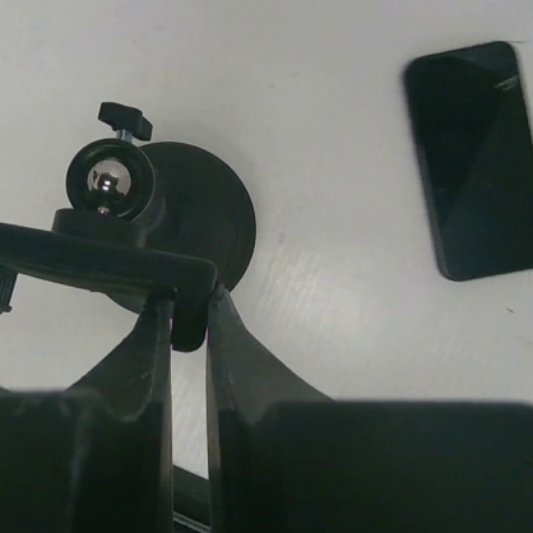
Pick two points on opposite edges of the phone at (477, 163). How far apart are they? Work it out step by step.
Real span ≈ 14.6 cm
Opposite edges: (456, 50), (498, 273)
Span in pixels = √((498 − 456)² + (273 − 50)²) = 227 px
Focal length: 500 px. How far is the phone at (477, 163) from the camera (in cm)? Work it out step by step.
Distance from the camera = focal length × real span / span in pixels = 500 × 14.6 / 227 = 32.2 cm
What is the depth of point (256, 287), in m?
0.330
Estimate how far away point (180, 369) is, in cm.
33.4
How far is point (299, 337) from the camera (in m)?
0.328
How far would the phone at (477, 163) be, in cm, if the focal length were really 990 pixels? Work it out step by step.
Distance from the camera = focal length × real span / span in pixels = 990 × 14.6 / 227 = 63.7 cm
